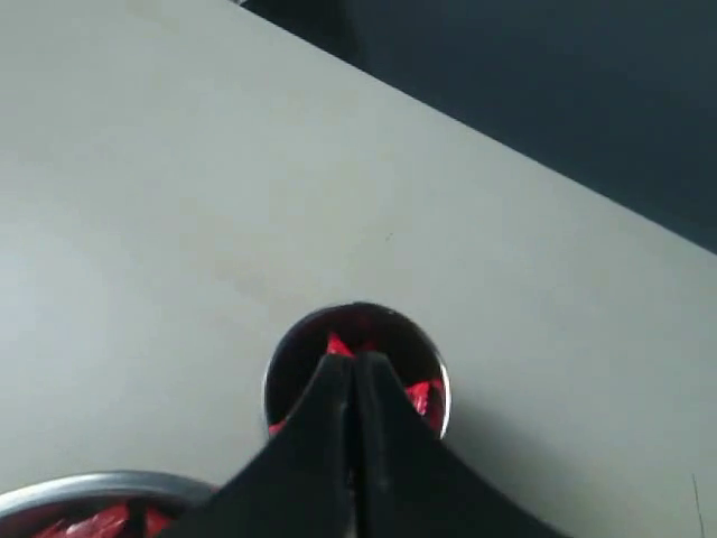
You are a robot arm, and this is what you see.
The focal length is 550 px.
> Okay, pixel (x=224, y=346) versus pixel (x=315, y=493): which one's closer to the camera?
pixel (x=315, y=493)
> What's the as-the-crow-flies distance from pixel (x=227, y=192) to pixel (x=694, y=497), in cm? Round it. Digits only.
28
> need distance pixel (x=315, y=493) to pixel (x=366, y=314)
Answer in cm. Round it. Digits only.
14
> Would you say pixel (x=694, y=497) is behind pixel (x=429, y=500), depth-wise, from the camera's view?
Yes
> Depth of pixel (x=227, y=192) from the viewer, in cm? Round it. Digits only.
32
